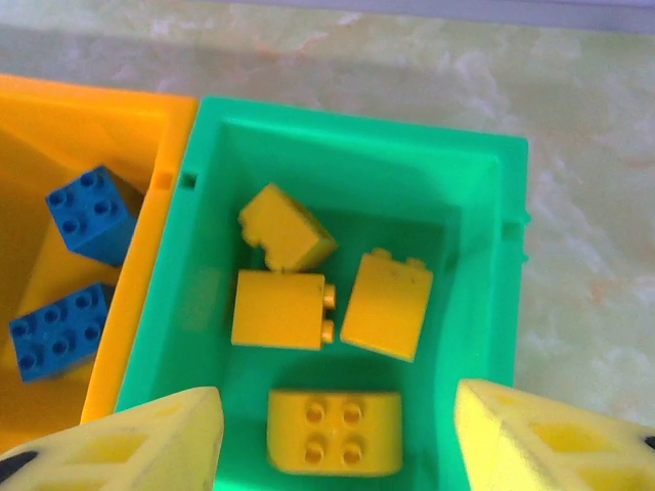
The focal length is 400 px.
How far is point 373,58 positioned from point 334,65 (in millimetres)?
24

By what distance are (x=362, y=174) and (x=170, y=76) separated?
0.16 meters

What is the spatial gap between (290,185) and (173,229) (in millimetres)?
61

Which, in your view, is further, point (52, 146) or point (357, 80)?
point (357, 80)

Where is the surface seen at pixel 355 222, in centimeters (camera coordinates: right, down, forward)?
(1.3, -1.2, 20.2)

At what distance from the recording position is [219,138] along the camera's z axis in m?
0.15

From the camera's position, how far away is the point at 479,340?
12.8 centimetres

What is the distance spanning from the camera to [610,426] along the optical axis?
0.07 metres

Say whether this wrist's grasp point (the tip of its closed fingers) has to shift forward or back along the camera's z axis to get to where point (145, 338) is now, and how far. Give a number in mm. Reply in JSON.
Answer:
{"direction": "forward", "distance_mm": 36}

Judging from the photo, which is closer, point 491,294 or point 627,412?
point 491,294

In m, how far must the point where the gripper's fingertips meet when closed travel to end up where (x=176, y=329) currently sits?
0.07

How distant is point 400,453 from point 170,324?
0.383 feet

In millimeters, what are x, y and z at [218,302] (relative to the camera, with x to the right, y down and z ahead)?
(-47, 24, 168)

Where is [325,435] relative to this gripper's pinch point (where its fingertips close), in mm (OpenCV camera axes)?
(-4, 45, 77)

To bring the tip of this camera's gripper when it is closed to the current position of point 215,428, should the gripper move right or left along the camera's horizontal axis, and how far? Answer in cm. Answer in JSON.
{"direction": "left", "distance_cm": 2.8}

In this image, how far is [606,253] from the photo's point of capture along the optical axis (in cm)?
20.2

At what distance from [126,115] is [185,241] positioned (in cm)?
6.1

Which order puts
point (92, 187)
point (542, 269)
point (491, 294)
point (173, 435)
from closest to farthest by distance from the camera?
point (173, 435)
point (491, 294)
point (92, 187)
point (542, 269)

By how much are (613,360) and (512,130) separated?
0.13 m

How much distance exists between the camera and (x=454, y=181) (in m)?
0.15

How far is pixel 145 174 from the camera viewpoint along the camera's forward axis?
200 millimetres

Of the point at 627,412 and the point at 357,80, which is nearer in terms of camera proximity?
the point at 627,412

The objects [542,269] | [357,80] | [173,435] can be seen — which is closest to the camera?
[173,435]

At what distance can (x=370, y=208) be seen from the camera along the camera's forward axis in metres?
0.19

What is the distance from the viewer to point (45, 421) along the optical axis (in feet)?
0.65

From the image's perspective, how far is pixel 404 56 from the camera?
237mm

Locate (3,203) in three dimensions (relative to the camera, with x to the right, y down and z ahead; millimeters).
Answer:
(-161, -21, 195)
